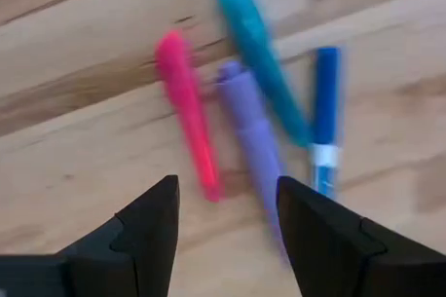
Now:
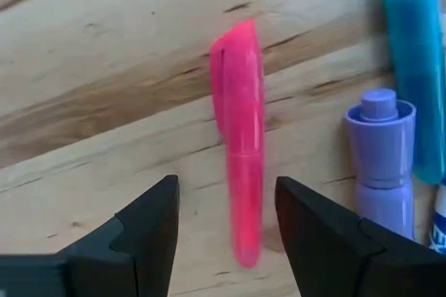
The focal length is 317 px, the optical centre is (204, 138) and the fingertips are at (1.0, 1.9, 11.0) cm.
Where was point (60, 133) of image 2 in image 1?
[60, 105]
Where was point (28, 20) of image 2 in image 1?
[41, 24]
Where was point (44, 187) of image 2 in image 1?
[45, 146]
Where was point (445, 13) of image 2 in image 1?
[303, 31]
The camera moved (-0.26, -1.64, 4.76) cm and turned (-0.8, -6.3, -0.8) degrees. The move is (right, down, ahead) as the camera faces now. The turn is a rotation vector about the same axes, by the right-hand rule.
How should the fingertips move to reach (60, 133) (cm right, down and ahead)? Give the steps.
Same point in image 1: (60, 105)
Lens distortion: small
With the camera's turn undone = (60, 105) rotated by (0.8, 6.3, 0.8) degrees = (100, 100)
Parallax in x = 100 - 60 = 40 px
Pixels from centre = 100 - 204 = -104 px
Depth = (focal length * move right - pixels from centre * move ahead) / parallax = (317 * (-0.26) - (-104) * 4.76) / 40 = (-82.42 - (-495.04)) / 40 = 412.62 / 40 = 10.3 cm
Right of the camera = (x - centre x) * depth / focal length = (60 - 204) * 10.3 / 317 = -4.7 cm
Down from the camera = (y - centre y) * depth / focal length = (133 - 138) * 10.3 / 317 = -0.2 cm
Offset = (right, down, depth) - fingertips = (-4.7, -0.2, 10.3) - (1.0, 1.9, 11.0) = (-5.7, -2.1, -0.7) cm
Between the fingers? no
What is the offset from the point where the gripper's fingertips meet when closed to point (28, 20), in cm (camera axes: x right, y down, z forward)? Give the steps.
Same point in image 1: (41, 24)
Lens distortion: small
With the camera's turn undone = (41, 24) rotated by (0.8, 6.3, 0.8) degrees = (84, 23)
Parallax in x = 84 - 28 = 56 px
Pixels from centre = 84 - 204 = -120 px
Depth = (focal length * move right - pixels from centre * move ahead) / parallax = (317 * (-0.26) - (-120) * 4.76) / 56 = (-82.42 - (-571.2)) / 56 = 488.78 / 56 = 8.7 cm
Right of the camera = (x - centre x) * depth / focal length = (28 - 204) * 8.7 / 317 = -4.8 cm
Down from the camera = (y - centre y) * depth / focal length = (20 - 138) * 8.7 / 317 = -3.2 cm
Offset = (right, down, depth) - fingertips = (-4.8, -3.2, 8.7) - (1.0, 1.9, 11.0) = (-5.8, -5.1, -2.3) cm
Between the fingers? no
